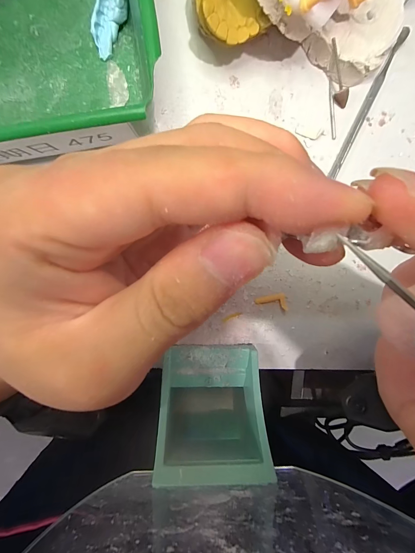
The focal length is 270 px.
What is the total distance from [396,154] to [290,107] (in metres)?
0.095

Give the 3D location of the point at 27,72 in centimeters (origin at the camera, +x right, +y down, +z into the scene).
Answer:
(-12.6, -14.3, 18.8)

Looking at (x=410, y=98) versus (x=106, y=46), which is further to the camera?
(x=410, y=98)

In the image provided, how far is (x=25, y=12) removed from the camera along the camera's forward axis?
0.604ft

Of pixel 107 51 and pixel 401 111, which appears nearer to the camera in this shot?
pixel 107 51

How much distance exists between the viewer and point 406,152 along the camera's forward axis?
0.219 metres

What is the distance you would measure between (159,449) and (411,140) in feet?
0.991

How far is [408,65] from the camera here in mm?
210

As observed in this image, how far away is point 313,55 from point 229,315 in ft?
0.681

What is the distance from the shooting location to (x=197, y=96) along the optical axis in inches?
7.93

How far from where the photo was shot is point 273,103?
206 mm

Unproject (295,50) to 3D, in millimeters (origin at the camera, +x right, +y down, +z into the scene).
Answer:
(67, -171, 202)

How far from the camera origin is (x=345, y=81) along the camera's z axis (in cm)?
20.1

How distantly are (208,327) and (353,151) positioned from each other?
0.184 meters

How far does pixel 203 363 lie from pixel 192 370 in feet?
0.035

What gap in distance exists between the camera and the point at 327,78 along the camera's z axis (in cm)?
20.6

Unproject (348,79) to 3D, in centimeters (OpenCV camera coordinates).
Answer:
(10.5, -14.7, 20.0)

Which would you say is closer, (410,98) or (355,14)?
(355,14)

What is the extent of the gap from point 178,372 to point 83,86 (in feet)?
0.739

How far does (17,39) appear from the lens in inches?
7.27

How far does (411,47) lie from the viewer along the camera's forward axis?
0.208 m
